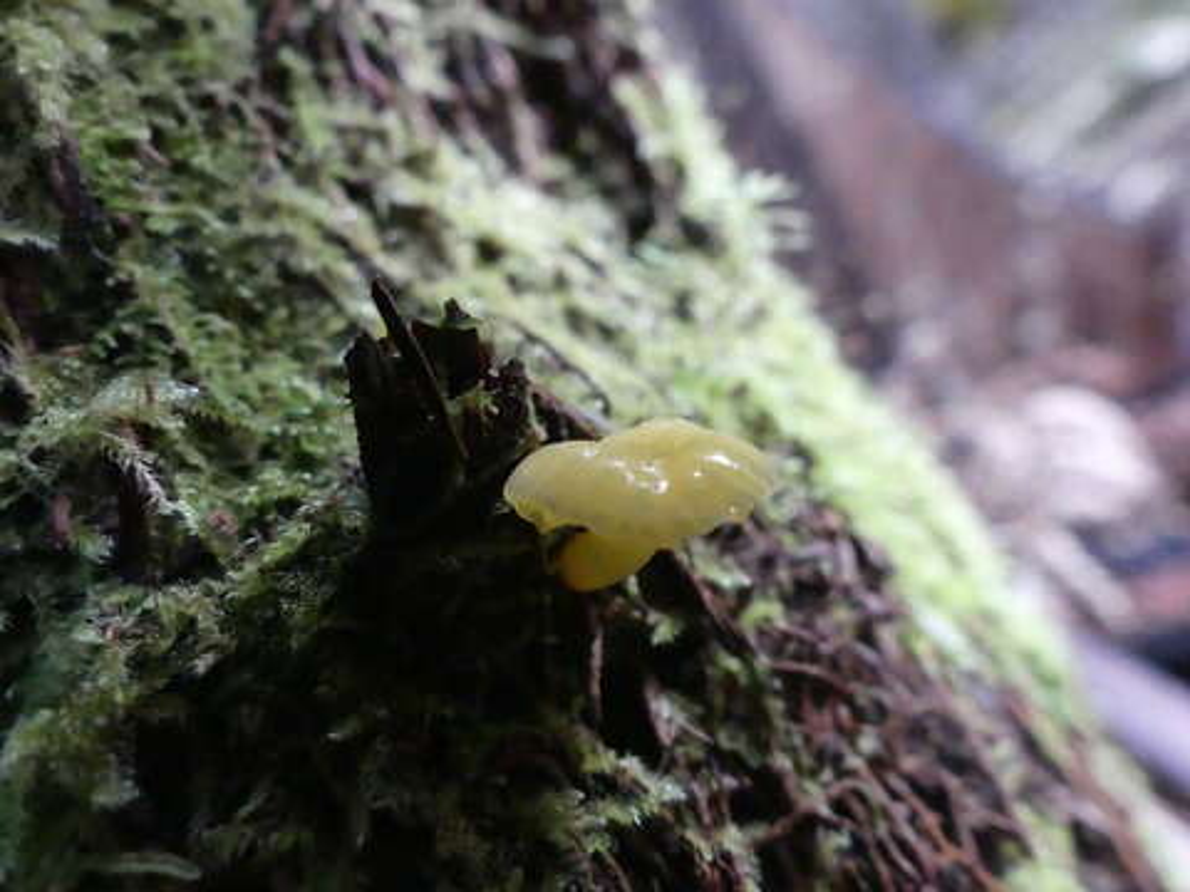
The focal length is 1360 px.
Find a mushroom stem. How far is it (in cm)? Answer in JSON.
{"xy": [601, 561], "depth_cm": 8.3}
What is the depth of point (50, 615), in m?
0.078
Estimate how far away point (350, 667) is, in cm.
7.9
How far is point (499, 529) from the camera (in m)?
0.082
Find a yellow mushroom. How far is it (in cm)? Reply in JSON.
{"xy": [635, 494], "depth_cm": 7.5}
